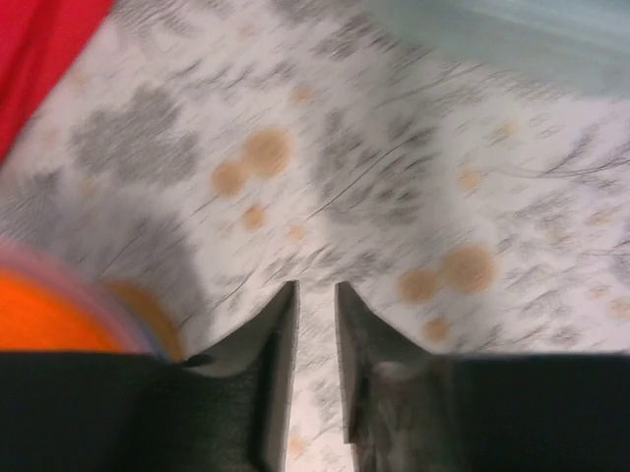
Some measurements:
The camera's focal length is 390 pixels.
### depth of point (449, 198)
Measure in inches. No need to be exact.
11in

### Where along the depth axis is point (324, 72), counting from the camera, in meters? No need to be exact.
0.30m

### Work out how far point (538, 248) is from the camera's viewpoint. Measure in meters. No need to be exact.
0.28m

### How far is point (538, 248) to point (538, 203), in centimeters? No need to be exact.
3cm

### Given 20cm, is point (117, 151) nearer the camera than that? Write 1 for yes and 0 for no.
0

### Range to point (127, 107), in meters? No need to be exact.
0.34m

